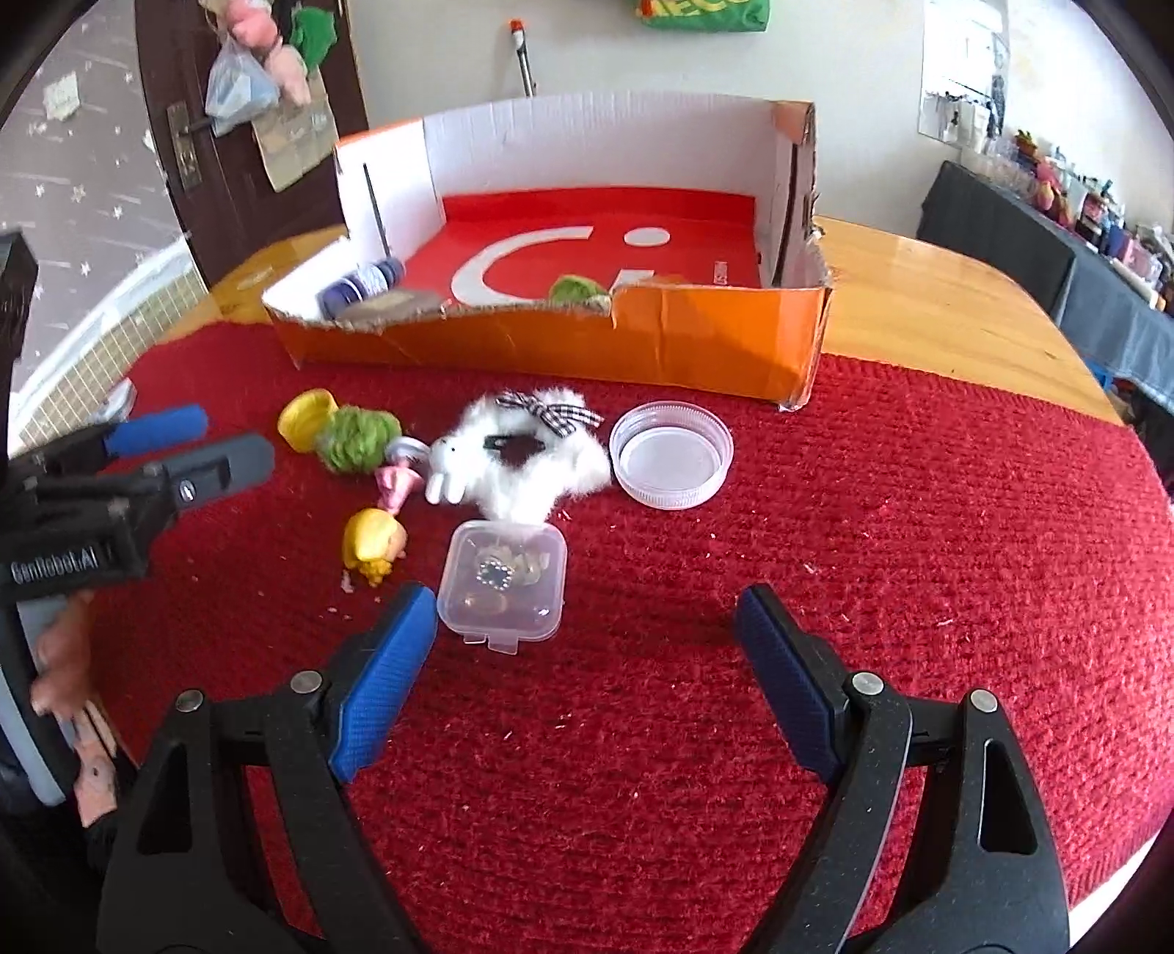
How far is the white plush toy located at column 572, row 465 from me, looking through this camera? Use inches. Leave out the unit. 5.6
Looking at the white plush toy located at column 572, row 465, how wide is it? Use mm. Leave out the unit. 57
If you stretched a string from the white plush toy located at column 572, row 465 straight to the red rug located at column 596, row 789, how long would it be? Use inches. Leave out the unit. 3.7
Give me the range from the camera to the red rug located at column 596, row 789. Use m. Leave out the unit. 0.085
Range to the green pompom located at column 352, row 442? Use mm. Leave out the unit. 140
